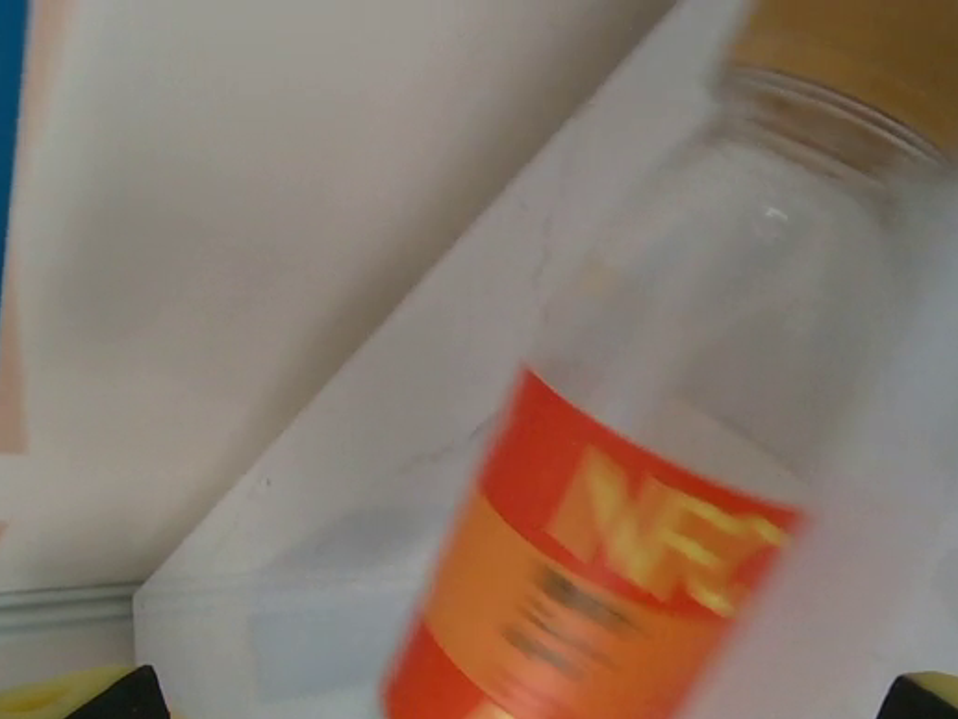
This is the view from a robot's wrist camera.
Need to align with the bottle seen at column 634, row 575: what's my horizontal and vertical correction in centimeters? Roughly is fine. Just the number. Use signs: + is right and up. (+2, +0)
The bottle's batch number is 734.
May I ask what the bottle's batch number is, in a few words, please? Batch number 734
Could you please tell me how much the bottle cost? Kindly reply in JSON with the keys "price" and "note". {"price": null, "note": "The price can't be told from the photo."}
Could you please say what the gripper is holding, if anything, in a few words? Nothing; it appears empty
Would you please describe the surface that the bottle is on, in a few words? A whitish, marked surface
